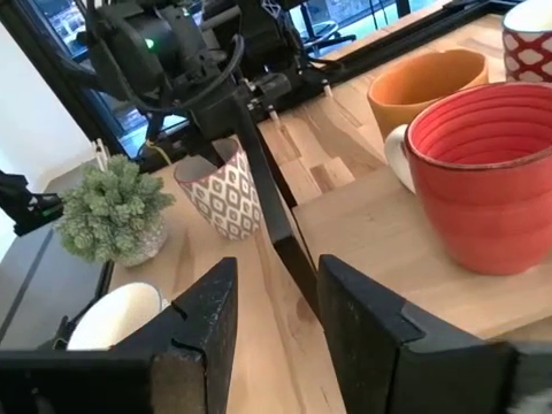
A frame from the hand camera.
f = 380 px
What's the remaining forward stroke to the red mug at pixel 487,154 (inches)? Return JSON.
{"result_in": 6.0}
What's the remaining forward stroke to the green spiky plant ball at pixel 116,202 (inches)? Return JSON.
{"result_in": 12.8}
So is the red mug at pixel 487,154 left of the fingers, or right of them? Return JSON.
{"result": "right"}
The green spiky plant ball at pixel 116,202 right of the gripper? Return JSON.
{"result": false}
